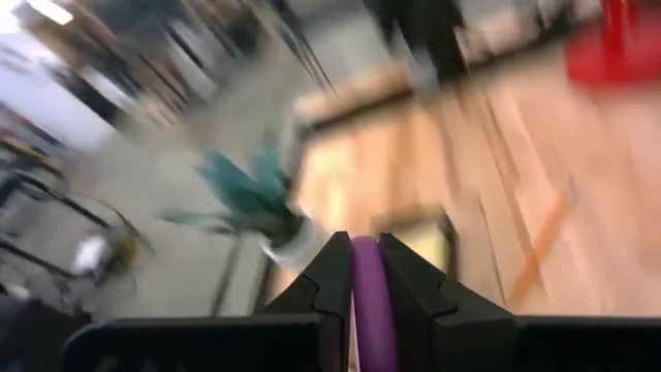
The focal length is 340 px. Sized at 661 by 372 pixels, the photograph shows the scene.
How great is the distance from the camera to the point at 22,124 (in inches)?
145.44

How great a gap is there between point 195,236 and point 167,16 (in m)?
2.569

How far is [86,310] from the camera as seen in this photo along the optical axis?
105.91 inches

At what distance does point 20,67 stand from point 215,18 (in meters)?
2.049

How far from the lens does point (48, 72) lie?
3.530 m

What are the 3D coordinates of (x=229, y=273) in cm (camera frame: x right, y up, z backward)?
(-66.6, -53.6, -214.9)

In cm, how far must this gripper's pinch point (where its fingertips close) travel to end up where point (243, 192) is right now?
34.7

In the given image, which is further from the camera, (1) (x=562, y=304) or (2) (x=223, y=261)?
(2) (x=223, y=261)

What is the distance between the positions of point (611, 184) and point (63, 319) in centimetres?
288.4

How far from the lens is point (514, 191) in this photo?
1.455ft

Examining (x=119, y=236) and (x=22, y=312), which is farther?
(x=119, y=236)

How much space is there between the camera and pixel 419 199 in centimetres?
51.9

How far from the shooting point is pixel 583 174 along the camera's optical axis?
41.0 cm

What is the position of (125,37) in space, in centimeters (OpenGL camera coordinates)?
(-224.8, 164.8, -358.2)

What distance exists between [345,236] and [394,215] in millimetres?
431

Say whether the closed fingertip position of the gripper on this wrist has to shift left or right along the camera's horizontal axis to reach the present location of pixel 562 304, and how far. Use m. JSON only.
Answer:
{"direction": "right", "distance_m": 0.225}

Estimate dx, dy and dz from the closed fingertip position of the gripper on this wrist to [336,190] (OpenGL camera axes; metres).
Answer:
(-0.005, 0.018, -0.526)

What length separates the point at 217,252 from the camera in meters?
2.344

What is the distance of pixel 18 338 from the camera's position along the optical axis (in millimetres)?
1889

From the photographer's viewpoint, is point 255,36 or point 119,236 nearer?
point 119,236

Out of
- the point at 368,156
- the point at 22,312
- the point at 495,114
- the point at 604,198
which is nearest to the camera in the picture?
the point at 604,198

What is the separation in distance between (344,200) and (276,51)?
3993mm

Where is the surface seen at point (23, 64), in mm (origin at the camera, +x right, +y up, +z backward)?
(-3203, 1296, -3425)

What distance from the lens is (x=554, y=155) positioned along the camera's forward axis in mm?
446

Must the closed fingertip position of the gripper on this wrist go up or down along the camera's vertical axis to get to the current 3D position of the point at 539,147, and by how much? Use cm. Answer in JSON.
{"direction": "up", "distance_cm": 7.9}

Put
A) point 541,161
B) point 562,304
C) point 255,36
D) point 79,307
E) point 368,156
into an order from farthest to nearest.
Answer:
point 255,36
point 79,307
point 368,156
point 541,161
point 562,304

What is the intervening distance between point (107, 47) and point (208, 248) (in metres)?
2.742
